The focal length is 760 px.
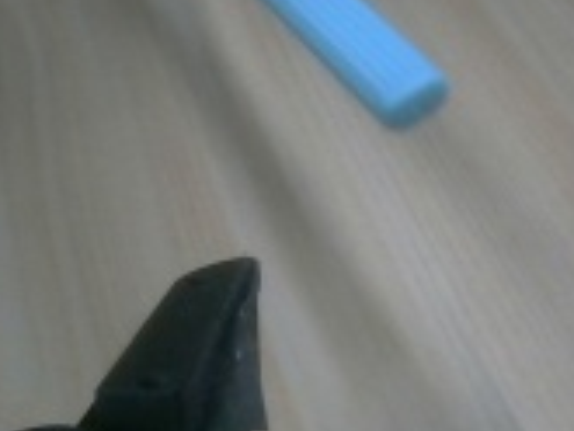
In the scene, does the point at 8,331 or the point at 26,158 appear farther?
the point at 26,158

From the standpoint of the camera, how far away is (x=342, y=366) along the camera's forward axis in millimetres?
138

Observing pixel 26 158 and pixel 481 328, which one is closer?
pixel 481 328

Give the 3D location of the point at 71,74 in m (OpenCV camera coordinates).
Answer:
(-0.051, -0.034, 0.191)

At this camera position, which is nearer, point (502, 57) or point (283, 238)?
point (283, 238)

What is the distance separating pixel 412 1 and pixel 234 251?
86mm

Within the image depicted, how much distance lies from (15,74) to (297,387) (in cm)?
10.9

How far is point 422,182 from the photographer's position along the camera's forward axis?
0.161 meters

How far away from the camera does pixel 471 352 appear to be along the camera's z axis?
0.137m

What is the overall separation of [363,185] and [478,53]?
4.9 centimetres

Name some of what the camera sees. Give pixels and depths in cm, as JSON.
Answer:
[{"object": "stick", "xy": [321, 1], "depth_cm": 13.0}]

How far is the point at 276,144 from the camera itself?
0.172 m

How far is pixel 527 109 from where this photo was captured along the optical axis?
171 millimetres

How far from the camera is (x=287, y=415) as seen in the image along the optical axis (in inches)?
5.27

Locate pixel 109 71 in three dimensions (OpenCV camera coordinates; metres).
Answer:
(-0.042, -0.034, 0.190)

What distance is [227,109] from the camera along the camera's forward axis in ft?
0.589

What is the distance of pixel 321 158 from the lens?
0.168 metres

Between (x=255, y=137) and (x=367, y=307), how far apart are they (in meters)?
0.050
